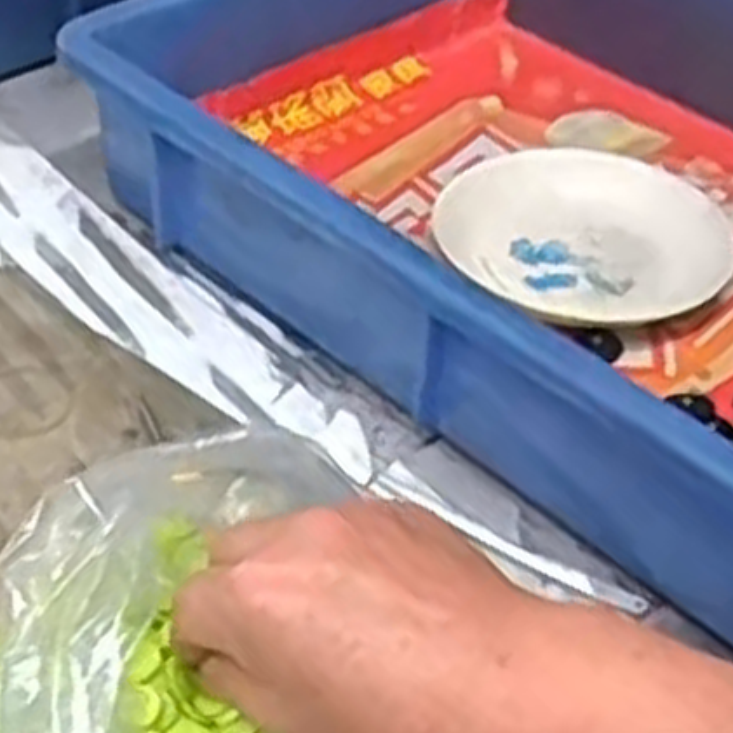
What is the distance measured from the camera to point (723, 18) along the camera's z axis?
0.675m

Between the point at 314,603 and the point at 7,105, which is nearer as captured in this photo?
the point at 314,603

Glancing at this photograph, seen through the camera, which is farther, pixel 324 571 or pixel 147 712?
pixel 147 712

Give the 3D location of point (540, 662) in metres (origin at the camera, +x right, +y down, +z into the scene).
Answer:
(0.041, 0.069, 0.322)

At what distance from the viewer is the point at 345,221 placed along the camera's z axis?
1.563ft

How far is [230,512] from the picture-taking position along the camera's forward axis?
394mm

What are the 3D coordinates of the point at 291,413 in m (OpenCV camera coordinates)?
(-0.028, 0.018, 0.516)

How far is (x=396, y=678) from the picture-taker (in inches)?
12.79

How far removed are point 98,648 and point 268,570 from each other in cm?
5.1

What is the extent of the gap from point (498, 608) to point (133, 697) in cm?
11.7

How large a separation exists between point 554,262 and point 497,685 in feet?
0.942

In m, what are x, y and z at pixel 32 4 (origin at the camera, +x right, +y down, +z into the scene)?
(-0.156, -0.168, 0.650)

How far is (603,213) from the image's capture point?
0.594 metres

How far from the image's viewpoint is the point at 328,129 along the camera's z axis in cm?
65.7

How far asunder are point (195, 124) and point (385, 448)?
137 millimetres

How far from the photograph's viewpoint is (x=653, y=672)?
32.0cm

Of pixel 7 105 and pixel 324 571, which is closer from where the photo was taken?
pixel 324 571

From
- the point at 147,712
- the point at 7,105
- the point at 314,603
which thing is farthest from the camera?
the point at 7,105

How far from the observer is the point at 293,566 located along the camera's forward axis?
1.109 feet

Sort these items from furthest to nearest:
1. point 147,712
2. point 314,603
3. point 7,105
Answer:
point 7,105, point 147,712, point 314,603

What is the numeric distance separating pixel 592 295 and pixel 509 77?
0.175 meters

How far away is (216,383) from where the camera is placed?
1.710 ft

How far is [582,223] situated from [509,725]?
12.31 inches
